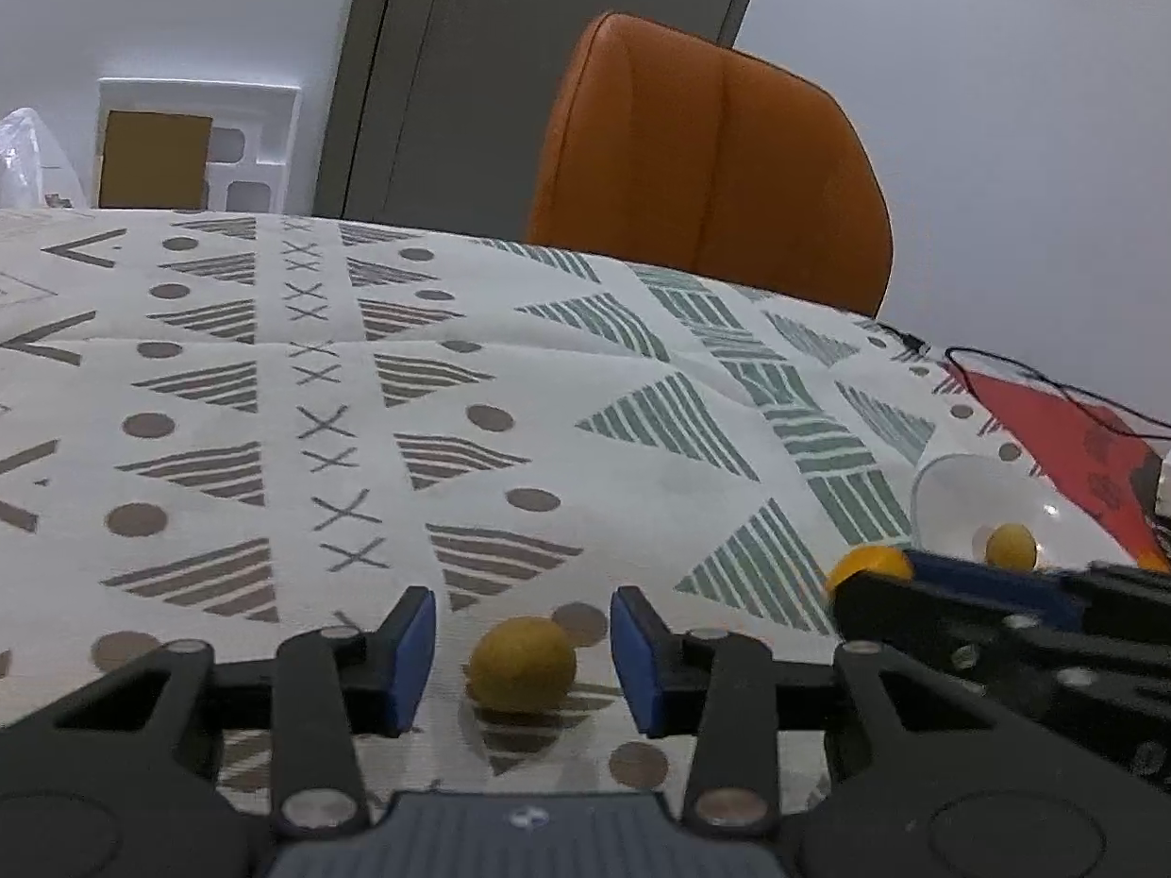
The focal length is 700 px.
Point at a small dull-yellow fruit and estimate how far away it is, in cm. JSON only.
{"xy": [523, 665], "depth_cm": 16.6}
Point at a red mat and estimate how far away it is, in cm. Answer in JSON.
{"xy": [1052, 419], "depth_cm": 52.6}
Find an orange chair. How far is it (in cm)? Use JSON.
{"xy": [708, 170], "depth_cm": 70.4}
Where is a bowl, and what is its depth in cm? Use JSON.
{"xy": [967, 484], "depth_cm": 28.2}
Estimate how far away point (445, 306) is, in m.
0.328
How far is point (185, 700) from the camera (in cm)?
7.6
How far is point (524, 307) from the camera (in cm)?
34.9
